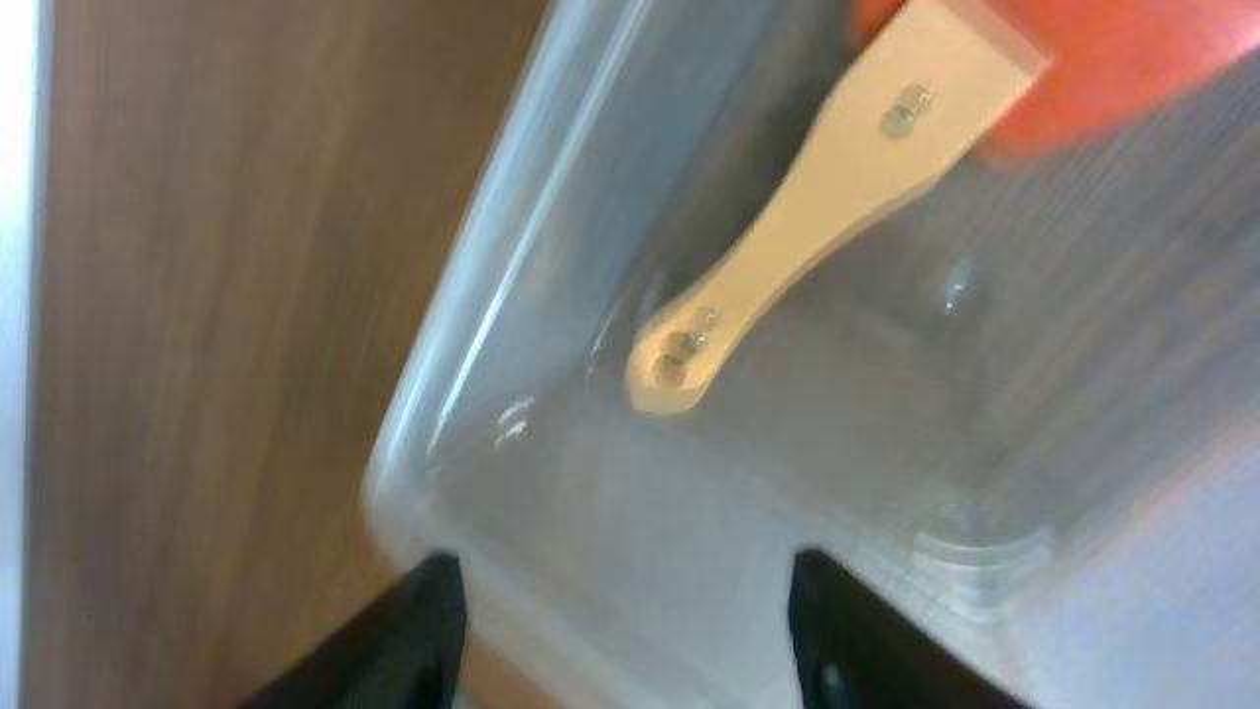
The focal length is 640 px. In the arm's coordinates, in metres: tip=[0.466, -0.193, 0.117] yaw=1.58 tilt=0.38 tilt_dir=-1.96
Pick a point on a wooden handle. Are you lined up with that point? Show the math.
Wooden handle: pixel (942, 71)
Where the gripper would land: (765, 351)
Gap right in the image ≈ 0.040 m
Gap up in the image ≈ 0.080 m
Image right, in the arm's axes = (cos(yaw), sin(yaw)) = (cos(1.58), sin(1.58)) = (-0.009, 1.000)
Image up, in the arm's axes = (-sin(yaw), cos(yaw)) = (-1.000, -0.009)
Move = gap right × image right + gap up × image up = 0.040 × (-0.009, 1.000) + 0.080 × (-1.000, -0.009) = (-0.080, 0.039) m
Goal = tip + move = (0.466, -0.193) + (-0.080, 0.039) = (0.386, -0.154) m
Distance to move = √((-0.080)² + 0.039²) = 0.089 m
Lined up (within 0.02 m)? 0.089 ≥ 0.02, so no
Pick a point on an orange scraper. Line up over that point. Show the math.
Orange scraper: pixel (1008, 75)
Where the gripper would land: (765, 351)
Gap right in the image ≈ 0.055 m
Gap up in the image ≈ 0.078 m
Image right, in the arm's axes = (cos(yaw), sin(yaw)) = (cos(1.58), sin(1.58)) = (-0.009, 1.000)
Image up, in the arm's axes = (-sin(yaw), cos(yaw)) = (-1.000, -0.009)
Move = gap right × image right + gap up × image up = 0.055 × (-0.009, 1.000) + 0.078 × (-1.000, -0.009) = (-0.078, 0.054) m
Goal = tip + move = (0.466, -0.193) + (-0.078, 0.054) = (0.388, -0.139) m
Distance to move = √((-0.078)² + 0.054²) = 0.095 m
Already lined up (within 0.02 m)? 0.095 ≥ 0.02, so no
